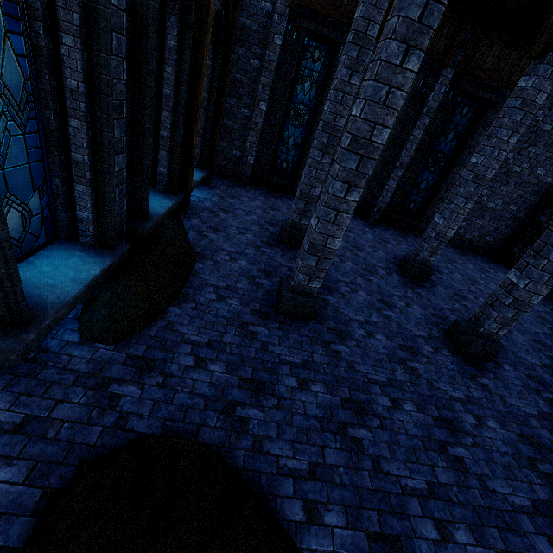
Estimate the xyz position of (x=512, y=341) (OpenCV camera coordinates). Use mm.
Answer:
(5949, 1642, 6961)

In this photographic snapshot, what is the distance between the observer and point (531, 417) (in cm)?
485

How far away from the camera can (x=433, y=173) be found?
38.7ft

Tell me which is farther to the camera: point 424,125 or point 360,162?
point 424,125

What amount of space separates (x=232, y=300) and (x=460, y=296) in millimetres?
7134

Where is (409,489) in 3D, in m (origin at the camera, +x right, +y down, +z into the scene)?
(1.56, 2.50, 3.24)

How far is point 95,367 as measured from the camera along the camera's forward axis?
3.37 meters

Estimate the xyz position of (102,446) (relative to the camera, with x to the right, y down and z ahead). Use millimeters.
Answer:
(-1722, 1679, 2734)

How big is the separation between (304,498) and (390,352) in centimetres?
311

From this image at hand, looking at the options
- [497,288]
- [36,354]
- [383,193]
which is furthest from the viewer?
[383,193]

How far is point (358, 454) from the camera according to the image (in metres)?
3.41

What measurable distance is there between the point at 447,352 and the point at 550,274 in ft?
7.33

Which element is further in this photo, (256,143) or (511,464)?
(256,143)

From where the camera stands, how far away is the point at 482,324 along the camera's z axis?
556 centimetres

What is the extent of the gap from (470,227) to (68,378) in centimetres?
1504

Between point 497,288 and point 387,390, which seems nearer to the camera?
point 387,390

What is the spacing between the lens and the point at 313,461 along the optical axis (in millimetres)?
3186

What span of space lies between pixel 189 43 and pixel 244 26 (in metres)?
5.32

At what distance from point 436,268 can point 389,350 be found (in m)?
6.07

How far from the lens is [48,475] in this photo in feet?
8.03

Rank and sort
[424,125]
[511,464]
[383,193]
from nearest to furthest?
[511,464] < [424,125] < [383,193]

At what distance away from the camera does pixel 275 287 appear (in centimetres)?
592

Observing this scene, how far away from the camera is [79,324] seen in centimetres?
379
